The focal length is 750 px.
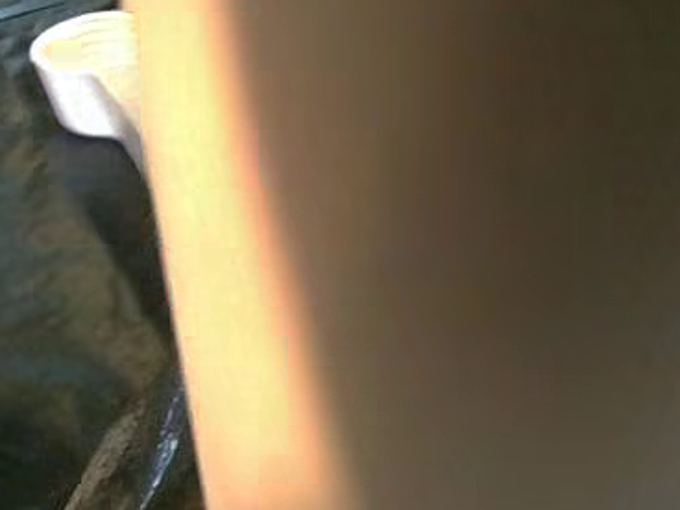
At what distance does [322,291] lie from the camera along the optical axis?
50 millimetres

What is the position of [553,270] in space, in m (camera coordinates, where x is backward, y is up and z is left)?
(-0.046, -0.001, -0.013)

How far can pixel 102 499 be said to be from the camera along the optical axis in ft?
0.195

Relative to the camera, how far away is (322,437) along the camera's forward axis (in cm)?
5.5

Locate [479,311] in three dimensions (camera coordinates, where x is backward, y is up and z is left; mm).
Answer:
(-48, -4, -9)

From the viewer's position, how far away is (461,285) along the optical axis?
4.8 cm

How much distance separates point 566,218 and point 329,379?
0.065ft

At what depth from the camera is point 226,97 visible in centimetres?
4.7

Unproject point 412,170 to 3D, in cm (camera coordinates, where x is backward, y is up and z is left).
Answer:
(-4.5, 0.5, -0.4)

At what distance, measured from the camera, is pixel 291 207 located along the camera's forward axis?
49mm

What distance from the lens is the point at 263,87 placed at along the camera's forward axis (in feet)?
0.149

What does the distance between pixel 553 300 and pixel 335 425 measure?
18 millimetres

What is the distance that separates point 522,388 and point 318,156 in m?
0.021

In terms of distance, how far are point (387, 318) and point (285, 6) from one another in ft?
0.068

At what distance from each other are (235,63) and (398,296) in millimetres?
18

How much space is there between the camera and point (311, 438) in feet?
0.183

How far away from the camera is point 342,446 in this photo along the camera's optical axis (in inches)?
2.18
